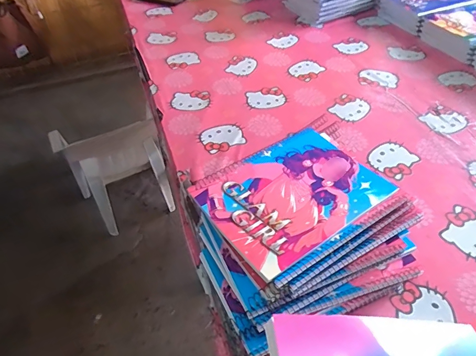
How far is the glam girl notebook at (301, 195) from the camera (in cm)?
44.4
